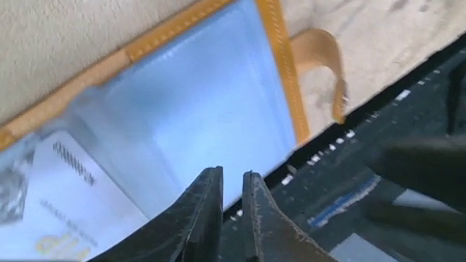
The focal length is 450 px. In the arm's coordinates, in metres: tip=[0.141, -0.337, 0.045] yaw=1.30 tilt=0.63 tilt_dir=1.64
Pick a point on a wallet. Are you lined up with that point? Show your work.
Wallet: pixel (186, 106)
Going straight down, the gripper lands at: (184, 125)
Error right in the picture ≈ 0.002 m
Error up in the picture ≈ 0.009 m
Picture right, in the arm's axes = (cos(yaw), sin(yaw)) = (cos(1.30), sin(1.30)) = (0.267, 0.964)
Picture up, in the arm's axes = (-sin(yaw), cos(yaw)) = (-0.964, 0.267)
Move = error right × picture right + error up × picture up = 0.002 × (0.267, 0.964) + 0.009 × (-0.964, 0.267) = (-0.008, 0.004) m
Target = tip + move = (0.141, -0.337) + (-0.008, 0.004) = (0.133, -0.333) m
Distance to move = √((-0.008)² + 0.004²) = 0.009 m
Lined up (within 0.02 m)? 0.009 < 0.02, so yes
